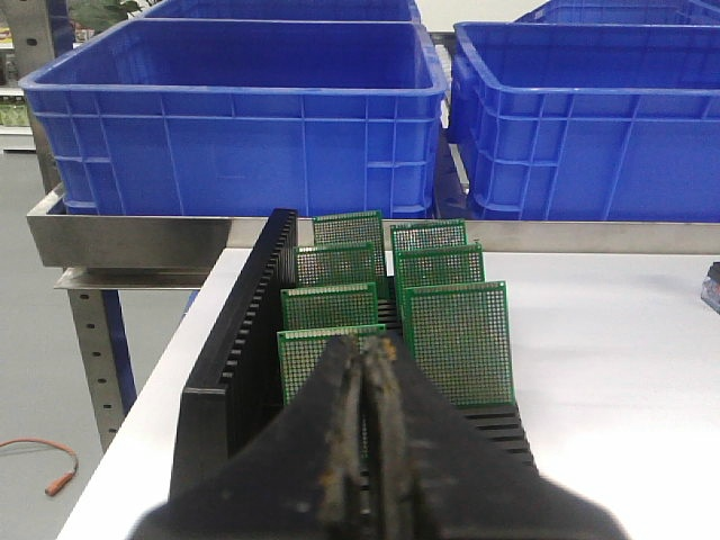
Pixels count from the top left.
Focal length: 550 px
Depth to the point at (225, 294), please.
I'd estimate 525 millimetres.
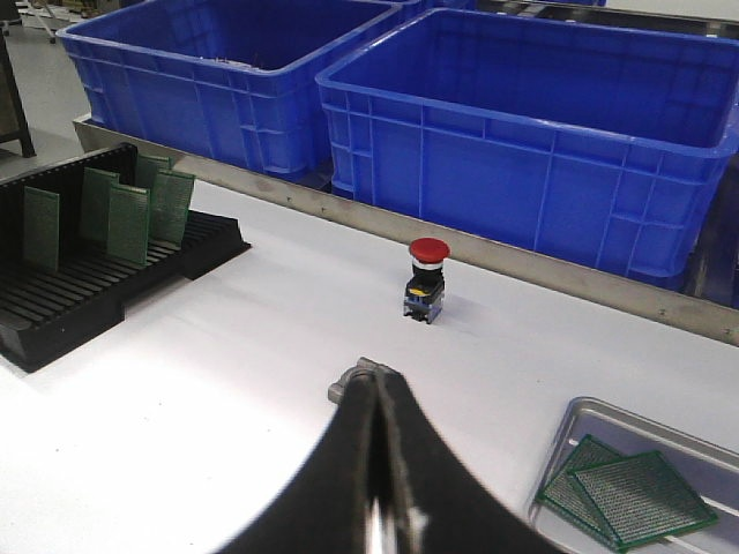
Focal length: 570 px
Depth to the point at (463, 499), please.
I'd estimate 72 millimetres.
